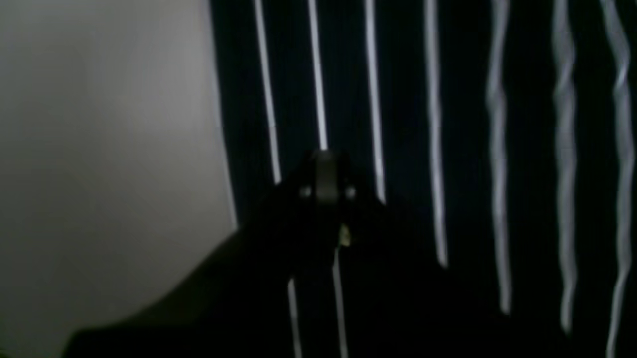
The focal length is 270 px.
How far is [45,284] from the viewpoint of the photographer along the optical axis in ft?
0.606

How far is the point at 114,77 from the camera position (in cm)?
15.5

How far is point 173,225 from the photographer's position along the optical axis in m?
0.166

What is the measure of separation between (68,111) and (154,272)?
11.2cm

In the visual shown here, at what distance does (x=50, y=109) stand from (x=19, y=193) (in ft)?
0.213

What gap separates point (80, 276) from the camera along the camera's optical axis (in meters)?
0.180

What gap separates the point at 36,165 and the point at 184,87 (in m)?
0.118

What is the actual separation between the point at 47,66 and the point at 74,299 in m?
0.153

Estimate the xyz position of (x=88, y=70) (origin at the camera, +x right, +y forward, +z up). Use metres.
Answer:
(-0.139, 0.157, 0.066)

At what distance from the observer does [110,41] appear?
153 millimetres

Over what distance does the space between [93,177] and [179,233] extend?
0.065 meters

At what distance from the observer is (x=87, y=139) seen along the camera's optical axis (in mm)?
164

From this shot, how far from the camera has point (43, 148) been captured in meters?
0.169

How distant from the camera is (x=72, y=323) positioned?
0.612ft

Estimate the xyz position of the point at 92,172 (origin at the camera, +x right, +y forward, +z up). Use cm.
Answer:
(-14.4, 16.7, 0.6)

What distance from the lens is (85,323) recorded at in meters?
0.185

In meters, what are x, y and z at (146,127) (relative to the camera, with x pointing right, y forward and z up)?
(-0.104, 0.158, 0.032)

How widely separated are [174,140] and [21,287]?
16.5 cm
